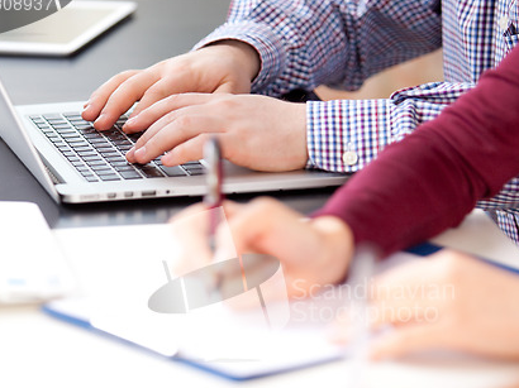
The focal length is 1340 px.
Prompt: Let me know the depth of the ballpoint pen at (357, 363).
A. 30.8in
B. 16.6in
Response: A

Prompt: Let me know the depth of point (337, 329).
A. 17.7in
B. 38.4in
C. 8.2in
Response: B

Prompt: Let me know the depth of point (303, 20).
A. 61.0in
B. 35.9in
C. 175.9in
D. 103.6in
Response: A

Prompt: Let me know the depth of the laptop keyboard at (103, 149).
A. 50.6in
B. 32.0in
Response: A

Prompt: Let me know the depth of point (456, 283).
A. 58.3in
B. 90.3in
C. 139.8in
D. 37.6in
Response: D

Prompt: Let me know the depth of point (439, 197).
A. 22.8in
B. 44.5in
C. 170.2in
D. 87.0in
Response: B

